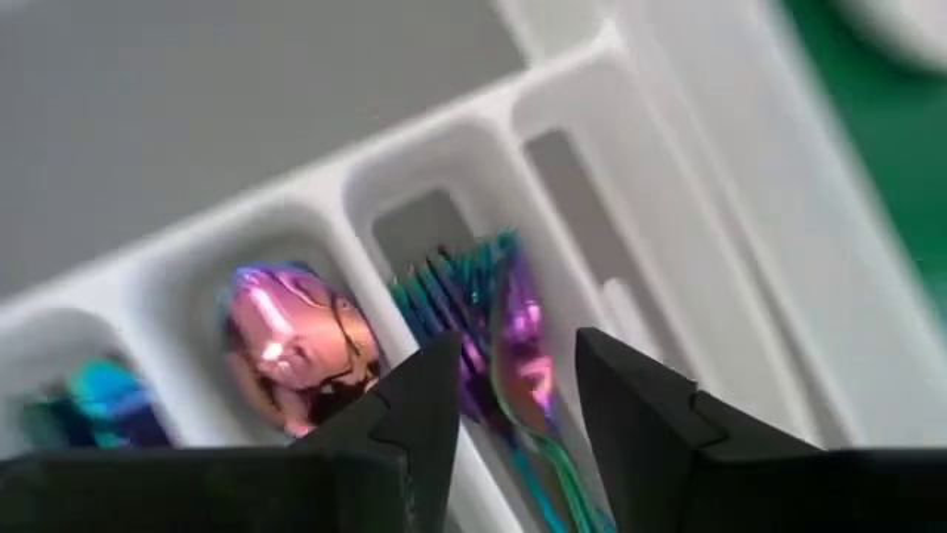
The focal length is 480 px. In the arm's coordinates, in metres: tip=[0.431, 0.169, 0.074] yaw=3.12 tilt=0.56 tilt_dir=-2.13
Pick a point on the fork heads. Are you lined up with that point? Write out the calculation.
Fork heads: pixel (493, 329)
Where the gripper would land: (443, 346)
Gap right in the picture ≈ 0.011 m
Gap up in the picture ≈ 0.006 m
Picture right, in the arm's axes = (cos(yaw), sin(yaw)) = (cos(3.12), sin(3.12)) = (-1.000, 0.022)
Picture up, in the arm's axes = (-sin(yaw), cos(yaw)) = (-0.022, -1.000)
Move = gap right × picture right + gap up × picture up = 0.011 × (-1.000, 0.022) + 0.006 × (-0.022, -1.000) = (-0.011, -0.006) m
New position = tip + move = (0.431, 0.169) + (-0.011, -0.006) = (0.420, 0.163) m
Length of the move = √((-0.011)² + (-0.006)²) = 0.013 m
Lined up (within 0.02 m)? 0.013 < 0.02, so yes
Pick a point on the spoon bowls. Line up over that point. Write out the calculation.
Spoon bowls: pixel (289, 333)
Where the gripper would land: (443, 346)
Gap right in the picture ≈ -0.053 m
Gap up in the picture ≈ 0.005 m
Picture right, in the arm's axes = (cos(yaw), sin(yaw)) = (cos(3.12), sin(3.12)) = (-1.000, 0.022)
Picture up, in the arm's axes = (-sin(yaw), cos(yaw)) = (-0.022, -1.000)
Move = gap right × picture right + gap up × picture up = -0.053 × (-1.000, 0.022) + 0.005 × (-0.022, -1.000) = (0.053, -0.006) m
New position = tip + move = (0.431, 0.169) + (0.053, -0.006) = (0.484, 0.163) m
Length of the move = √(0.053² + (-0.006)²) = 0.053 m
Already lined up (within 0.02 m)? 0.053 ≥ 0.02, so no
